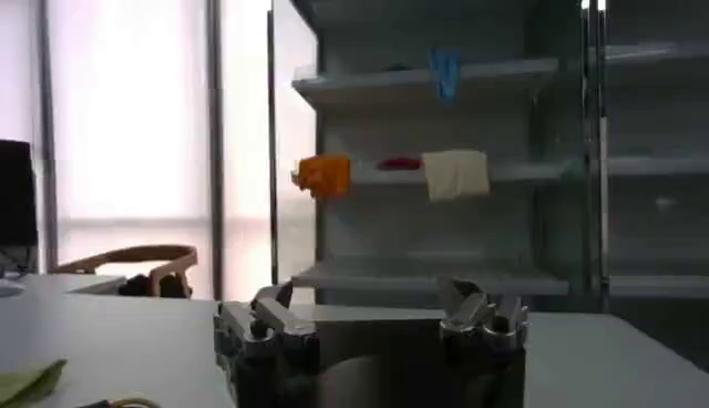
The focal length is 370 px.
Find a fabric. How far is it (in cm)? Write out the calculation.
Pixel: (454, 167)
Edge pixels: (426, 178), (486, 169)
Size in the image = √((486 - 426)² + (178 - 169)²) = 61 px
Physical size ≈ 19.1 cm
Depth = focal length × physical size / size in the image = 370 × 19.1 / 61 = 115.9 cm
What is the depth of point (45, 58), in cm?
228.3
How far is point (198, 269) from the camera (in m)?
2.102
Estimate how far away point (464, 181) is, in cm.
117.8
